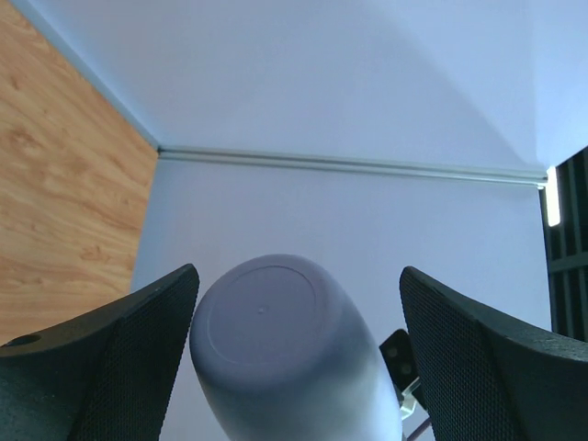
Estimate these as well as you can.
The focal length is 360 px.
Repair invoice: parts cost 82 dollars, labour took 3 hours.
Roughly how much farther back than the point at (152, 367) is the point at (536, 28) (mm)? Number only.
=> 349
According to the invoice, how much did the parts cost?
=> The parts cost 82 dollars.
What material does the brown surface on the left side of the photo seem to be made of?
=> It seems to be made of wood or a wood-look material.
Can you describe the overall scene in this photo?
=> A smooth, greyish-lavender rounded object sits between two dark gripper fingers at the bottom of the view. Behind it are large pale, flat surfaces, with a wood-grain surface on the left and a dark area on the right.
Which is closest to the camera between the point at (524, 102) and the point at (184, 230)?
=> point at (524, 102)
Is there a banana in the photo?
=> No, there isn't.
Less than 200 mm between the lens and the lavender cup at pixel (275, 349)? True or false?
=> true
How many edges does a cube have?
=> A cube has 12 edges.
